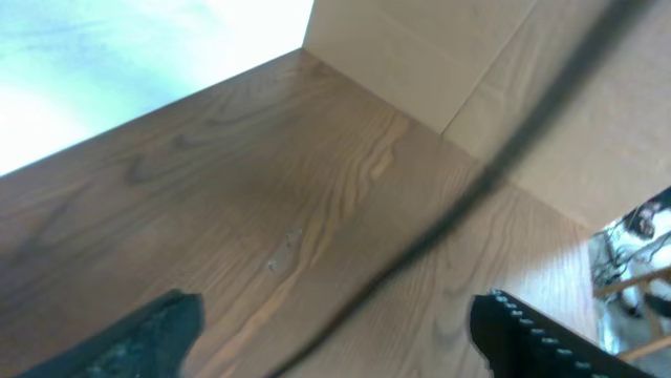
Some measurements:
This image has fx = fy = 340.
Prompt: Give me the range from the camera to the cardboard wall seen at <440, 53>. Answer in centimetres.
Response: 70.4 cm or so.

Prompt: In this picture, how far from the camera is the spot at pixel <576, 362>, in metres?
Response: It's 0.060 m away.

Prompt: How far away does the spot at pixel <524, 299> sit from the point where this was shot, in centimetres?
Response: Its depth is about 55.5 cm.

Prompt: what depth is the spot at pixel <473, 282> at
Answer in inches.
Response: Roughly 21.2 in.

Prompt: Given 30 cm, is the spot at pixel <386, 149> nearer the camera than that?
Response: No

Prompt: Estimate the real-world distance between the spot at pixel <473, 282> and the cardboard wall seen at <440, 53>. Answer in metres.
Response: Approximately 0.462 m.

